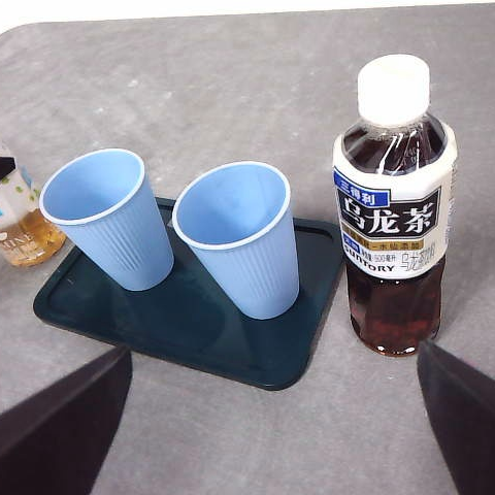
Query: Are my fingertips within 10 cm of the tray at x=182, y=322? (Y/N)
Result: N
Query: How far is the dark bottle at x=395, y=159 from where the fingertips are? (Unit: centimetres)
Result: about 12.6 cm
Query: Left or right: where is the cup at x=97, y=198 relative to the jaws?
Result: left
Query: Along the approach axis only, how far from the fingertips to the cup at x=97, y=198? (Unit: centimetres)
Result: about 28.6 cm
